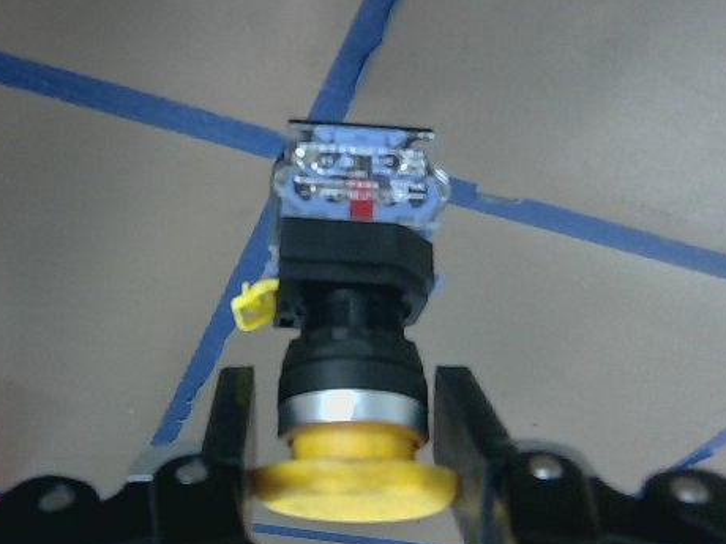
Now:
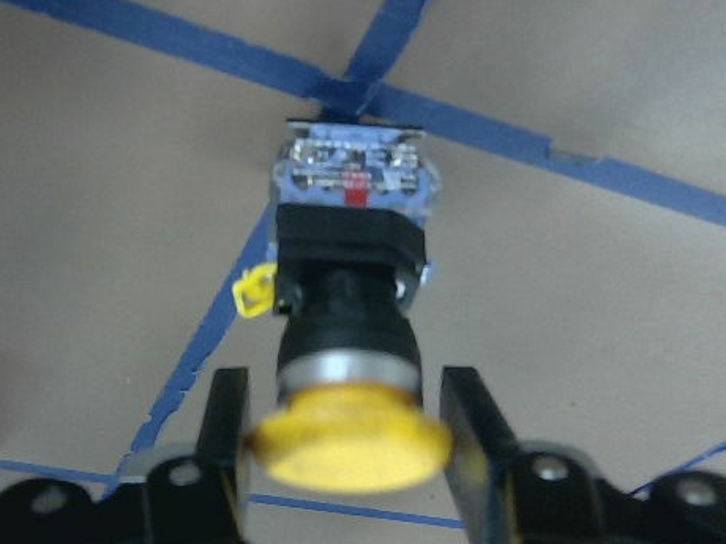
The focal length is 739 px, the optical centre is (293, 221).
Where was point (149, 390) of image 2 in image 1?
[150, 420]
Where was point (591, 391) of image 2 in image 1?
[550, 412]
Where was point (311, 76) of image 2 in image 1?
[273, 139]
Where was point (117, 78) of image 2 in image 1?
[116, 146]
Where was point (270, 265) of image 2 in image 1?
moved
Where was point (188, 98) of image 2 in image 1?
[174, 161]
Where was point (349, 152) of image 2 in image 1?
moved
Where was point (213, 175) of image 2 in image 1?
[198, 224]
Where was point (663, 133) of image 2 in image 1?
[571, 177]
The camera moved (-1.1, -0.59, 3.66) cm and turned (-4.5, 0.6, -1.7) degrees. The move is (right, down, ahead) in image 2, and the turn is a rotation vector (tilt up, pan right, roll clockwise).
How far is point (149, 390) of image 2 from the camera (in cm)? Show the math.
Match in image 1: (150, 420)
Lens distortion: small
Corrected for the turn = (150, 420) rotated by (4.5, -0.6, 1.7) degrees = (140, 355)
Shift in y = 355 - 390 = -35 px
Pixels from centre = 355 - 221 = 134 px
Depth = (focal length * move down - pixels from centre * move ahead) / shift = (739 * (-0.59) - 134 * 3.66) / (-35) = (-436.01 - 490.44) / (-35) = -926.45 / (-35) = 26.5 cm
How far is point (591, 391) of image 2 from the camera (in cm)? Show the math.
Match in image 1: (550, 412)
Lens distortion: small
Corrected for the turn = (550, 412) rotated by (4.5, -0.6, 1.7) degrees = (532, 358)
Shift in x = 532 - 591 = -59 px
Pixels from centre = 532 - 293 = 239 px
Depth = (focal length * move right - pixels from centre * move ahead) / shift = (739 * (-1.1) - 239 * 3.66) / (-59) = (-812.9 - 874.74) / (-59) = -1687.64 / (-59) = 28.6 cm
